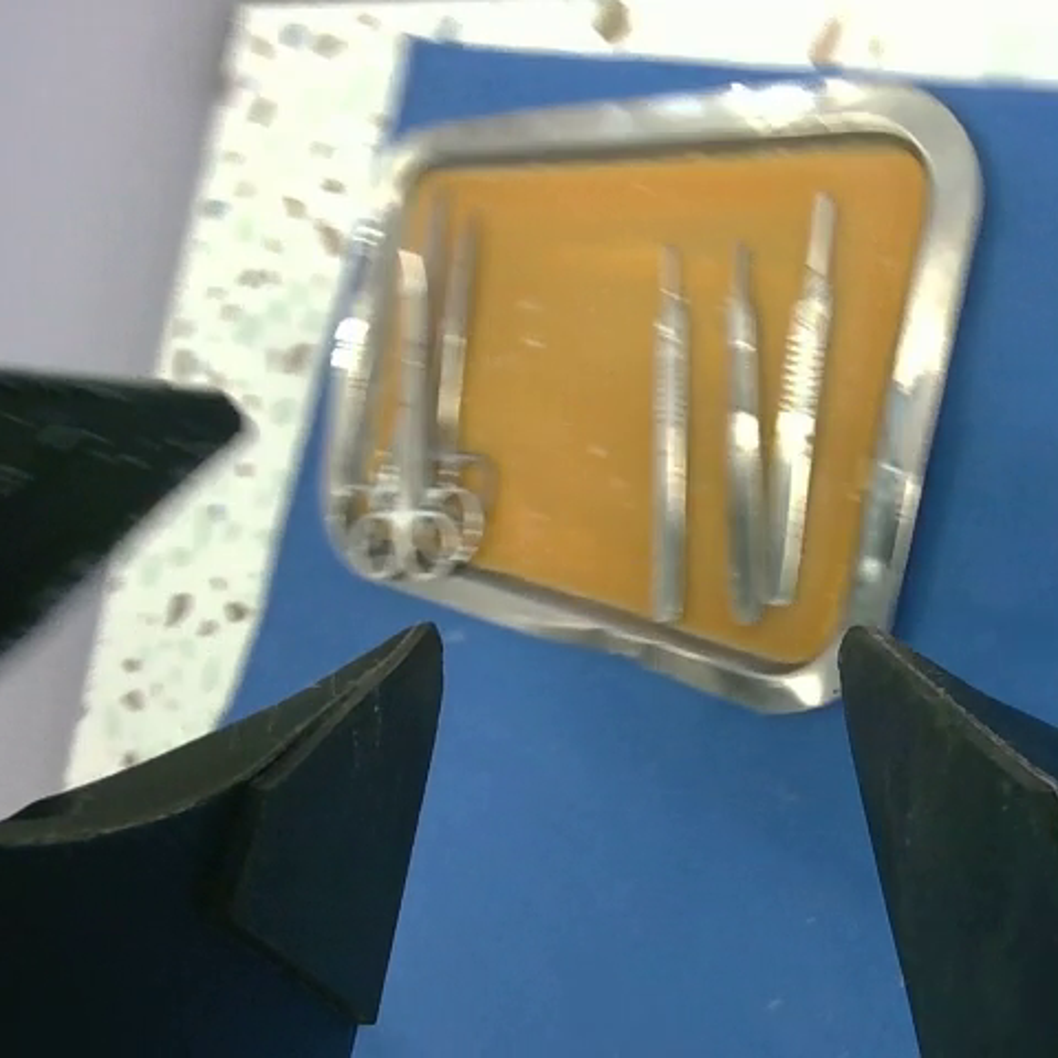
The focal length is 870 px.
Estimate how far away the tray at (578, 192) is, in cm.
29.2
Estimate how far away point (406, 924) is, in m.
0.348
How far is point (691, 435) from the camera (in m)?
0.283
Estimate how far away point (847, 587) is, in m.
0.249
